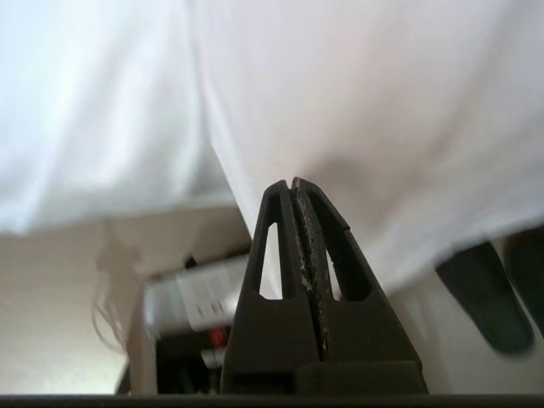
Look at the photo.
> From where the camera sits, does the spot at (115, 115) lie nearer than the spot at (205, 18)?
No
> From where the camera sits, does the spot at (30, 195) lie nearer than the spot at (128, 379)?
Yes
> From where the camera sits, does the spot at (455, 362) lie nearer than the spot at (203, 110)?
No
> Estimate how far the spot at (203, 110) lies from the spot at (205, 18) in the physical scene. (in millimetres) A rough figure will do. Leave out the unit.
54
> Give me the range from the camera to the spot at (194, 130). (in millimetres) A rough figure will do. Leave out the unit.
249
